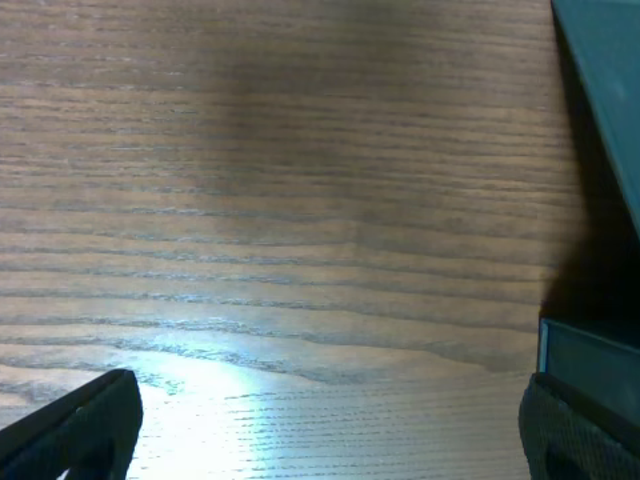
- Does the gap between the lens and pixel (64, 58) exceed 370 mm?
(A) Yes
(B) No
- B
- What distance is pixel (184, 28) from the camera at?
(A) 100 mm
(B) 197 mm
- B
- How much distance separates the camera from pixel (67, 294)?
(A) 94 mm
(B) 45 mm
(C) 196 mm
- C
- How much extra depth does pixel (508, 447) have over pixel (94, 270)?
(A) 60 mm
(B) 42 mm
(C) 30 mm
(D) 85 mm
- C
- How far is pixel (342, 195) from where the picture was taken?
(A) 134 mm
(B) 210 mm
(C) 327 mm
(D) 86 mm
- B
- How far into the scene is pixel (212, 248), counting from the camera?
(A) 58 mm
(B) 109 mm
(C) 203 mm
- C
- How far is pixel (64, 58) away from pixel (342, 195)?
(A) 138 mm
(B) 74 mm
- A
